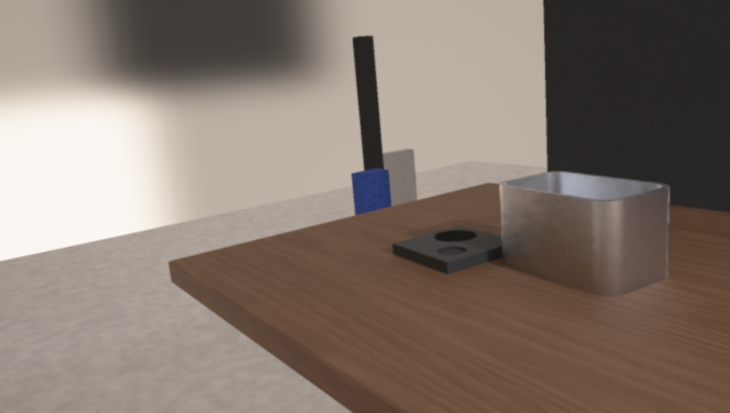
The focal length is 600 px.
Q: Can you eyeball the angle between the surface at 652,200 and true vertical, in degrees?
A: 0
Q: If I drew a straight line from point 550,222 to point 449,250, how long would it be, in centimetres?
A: 13.4
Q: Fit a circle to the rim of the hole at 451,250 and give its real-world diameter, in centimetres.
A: 3.2
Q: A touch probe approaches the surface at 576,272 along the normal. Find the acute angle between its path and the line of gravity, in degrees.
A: 90
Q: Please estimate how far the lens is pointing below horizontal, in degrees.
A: 12
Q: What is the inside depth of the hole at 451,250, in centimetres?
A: 0.3
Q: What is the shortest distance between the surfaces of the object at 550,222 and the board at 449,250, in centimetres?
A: 0.5
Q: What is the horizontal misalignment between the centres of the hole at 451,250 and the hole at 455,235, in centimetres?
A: 5.8
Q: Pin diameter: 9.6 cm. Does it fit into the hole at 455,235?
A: no
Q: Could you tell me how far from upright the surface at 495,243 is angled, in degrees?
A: 89
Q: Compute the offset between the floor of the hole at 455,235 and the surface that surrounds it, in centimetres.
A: 1.2
